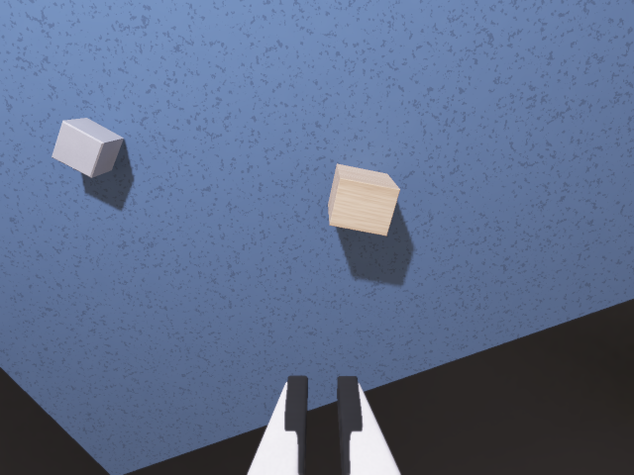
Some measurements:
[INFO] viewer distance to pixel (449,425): 143 cm
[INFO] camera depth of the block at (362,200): 22 cm
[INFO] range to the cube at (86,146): 23 cm
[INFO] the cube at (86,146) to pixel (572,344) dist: 155 cm
